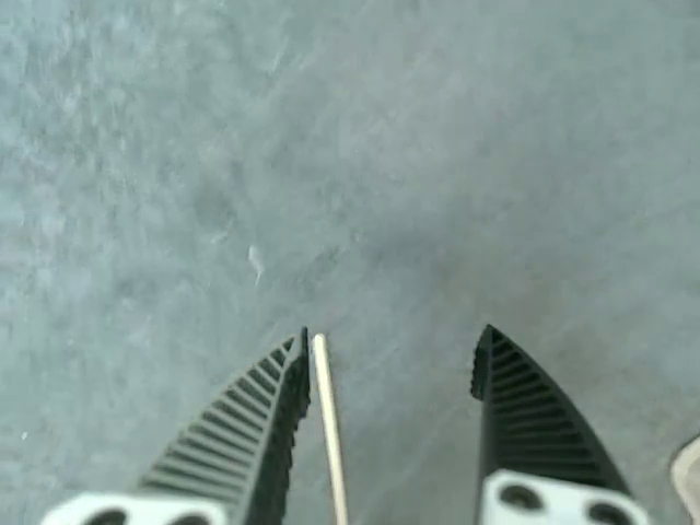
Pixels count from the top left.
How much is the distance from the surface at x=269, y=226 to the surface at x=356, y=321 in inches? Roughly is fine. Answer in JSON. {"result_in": 3}
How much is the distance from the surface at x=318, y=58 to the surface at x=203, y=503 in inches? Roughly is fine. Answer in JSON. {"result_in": 9}
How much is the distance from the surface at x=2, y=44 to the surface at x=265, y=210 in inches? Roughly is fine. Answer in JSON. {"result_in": 5}
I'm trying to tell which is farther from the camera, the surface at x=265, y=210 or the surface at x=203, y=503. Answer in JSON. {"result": "surface at x=265, y=210"}
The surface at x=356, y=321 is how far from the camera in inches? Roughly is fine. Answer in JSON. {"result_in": 10}
